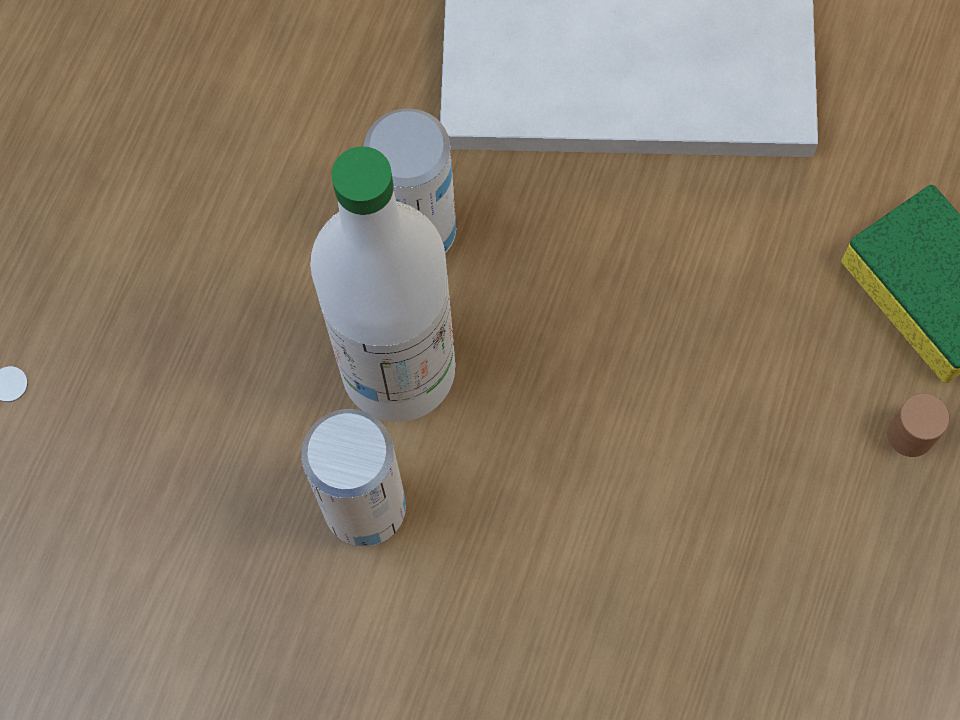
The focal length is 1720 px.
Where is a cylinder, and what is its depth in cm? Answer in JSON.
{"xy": [918, 424], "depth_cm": 108.0}
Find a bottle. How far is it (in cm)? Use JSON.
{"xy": [384, 293], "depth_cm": 93.6}
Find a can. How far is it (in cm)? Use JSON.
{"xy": [355, 476], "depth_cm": 97.9}
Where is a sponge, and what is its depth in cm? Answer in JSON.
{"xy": [916, 275], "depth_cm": 111.7}
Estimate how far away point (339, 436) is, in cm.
98.7
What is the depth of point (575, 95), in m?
1.18
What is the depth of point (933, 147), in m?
1.19
